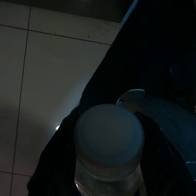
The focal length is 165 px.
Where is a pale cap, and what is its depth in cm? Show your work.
Pixel: (108, 137)
Edges: (109, 104), (109, 180)
Apparent size = 180 - 104 = 76 px
Physical size ≈ 4.0 cm
Distance from the camera = focal length * physical size / apparent size = 165 * 4.0 / 76 = 8.7 cm
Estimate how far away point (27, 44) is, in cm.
63.6
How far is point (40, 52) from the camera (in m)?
0.644
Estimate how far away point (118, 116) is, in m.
0.088
